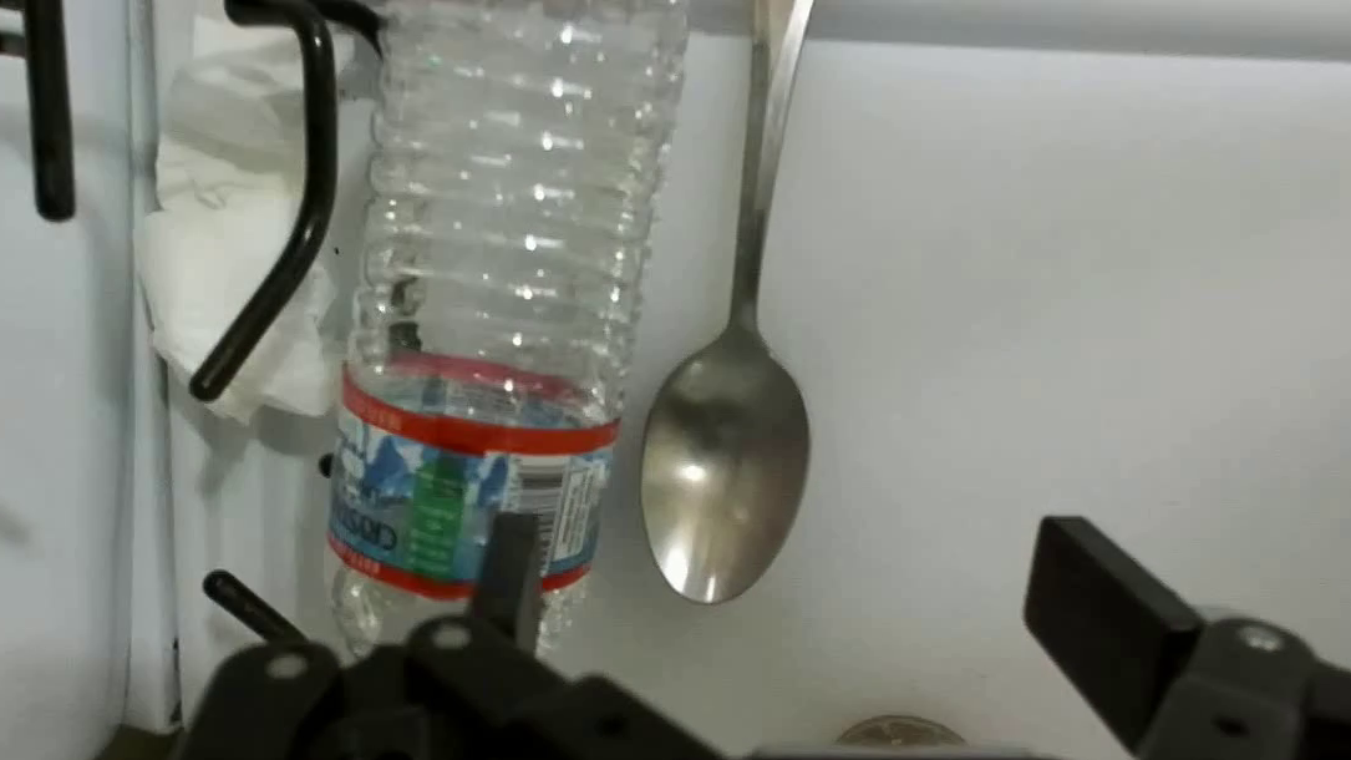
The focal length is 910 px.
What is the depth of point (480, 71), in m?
0.187
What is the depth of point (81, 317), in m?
0.263
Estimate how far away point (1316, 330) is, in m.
0.197
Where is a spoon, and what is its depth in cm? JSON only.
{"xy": [729, 475], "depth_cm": 22.1}
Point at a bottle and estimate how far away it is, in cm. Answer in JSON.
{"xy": [523, 237], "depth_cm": 19.2}
